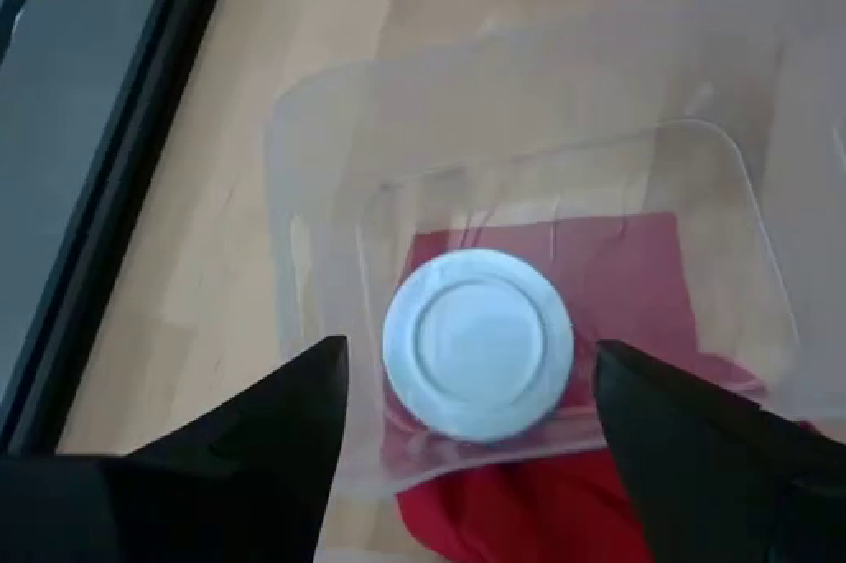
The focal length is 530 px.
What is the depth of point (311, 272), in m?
0.258
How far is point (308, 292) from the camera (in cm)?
25.6
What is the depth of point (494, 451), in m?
0.211
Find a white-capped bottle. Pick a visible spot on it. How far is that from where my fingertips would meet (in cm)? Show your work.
Where the fingertips would meet: at (458, 365), depth ≈ 11.0 cm
White-capped bottle: at (474, 344), depth ≈ 12.5 cm
Forward = object depth - fingertip depth = 12.5 - 11.0 = 1.5 cm
Right of the fingertips ≈ 0.5 cm
Down from the fingertips ≈ -0.2 cm
Distance = sqrt(forward^2 + right^2 + down^2) = sqrt(1.5^2 + 0.5^2 + (-0.2)^2) = 1.6 cm
